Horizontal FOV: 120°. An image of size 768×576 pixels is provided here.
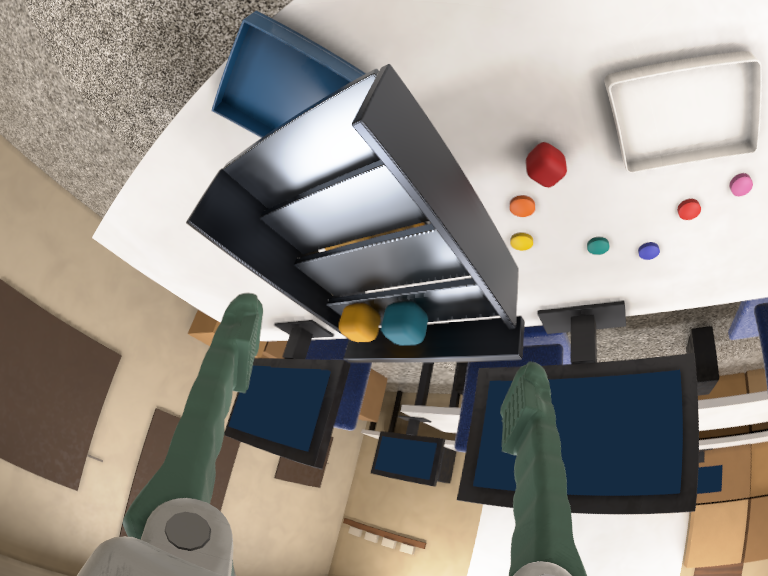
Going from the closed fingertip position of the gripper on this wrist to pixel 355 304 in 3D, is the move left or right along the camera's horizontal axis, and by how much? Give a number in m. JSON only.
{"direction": "left", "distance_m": 0.041}

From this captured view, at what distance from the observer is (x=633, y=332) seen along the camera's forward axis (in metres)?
2.245

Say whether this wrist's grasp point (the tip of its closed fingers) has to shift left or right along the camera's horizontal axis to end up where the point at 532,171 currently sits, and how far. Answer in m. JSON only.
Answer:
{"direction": "right", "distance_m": 0.200}

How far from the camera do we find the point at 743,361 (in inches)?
85.86

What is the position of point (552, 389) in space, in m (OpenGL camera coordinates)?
(0.381, -0.230, -0.749)

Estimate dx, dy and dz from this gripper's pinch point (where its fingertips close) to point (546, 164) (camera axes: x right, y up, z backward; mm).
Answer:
(213, 197, -260)

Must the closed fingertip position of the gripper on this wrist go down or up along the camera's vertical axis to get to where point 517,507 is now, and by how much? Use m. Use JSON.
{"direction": "down", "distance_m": 0.039}

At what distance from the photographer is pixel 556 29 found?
1.021ft

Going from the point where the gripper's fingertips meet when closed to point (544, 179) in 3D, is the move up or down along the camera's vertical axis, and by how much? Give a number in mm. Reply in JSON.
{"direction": "up", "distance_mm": 183}

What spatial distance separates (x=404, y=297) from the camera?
1.545ft

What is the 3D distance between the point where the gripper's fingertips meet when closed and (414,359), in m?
0.347

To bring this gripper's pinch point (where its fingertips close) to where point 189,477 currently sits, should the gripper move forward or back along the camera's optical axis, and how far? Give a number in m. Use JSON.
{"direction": "back", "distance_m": 0.105}

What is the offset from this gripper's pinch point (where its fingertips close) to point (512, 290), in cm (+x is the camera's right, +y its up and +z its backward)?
(15.9, 3.1, -26.6)

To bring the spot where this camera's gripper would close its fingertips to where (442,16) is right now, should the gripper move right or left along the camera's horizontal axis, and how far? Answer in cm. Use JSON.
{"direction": "right", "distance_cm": 6.5}

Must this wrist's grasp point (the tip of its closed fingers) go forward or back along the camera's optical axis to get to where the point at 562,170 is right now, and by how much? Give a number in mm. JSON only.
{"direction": "forward", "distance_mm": 262}

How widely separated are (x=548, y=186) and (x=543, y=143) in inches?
2.40

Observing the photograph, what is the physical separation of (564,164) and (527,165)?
5.3 centimetres

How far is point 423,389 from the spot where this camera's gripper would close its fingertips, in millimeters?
2428

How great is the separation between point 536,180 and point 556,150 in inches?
2.07

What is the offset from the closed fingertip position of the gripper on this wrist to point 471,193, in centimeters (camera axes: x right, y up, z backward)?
(8.9, 13.3, -19.3)
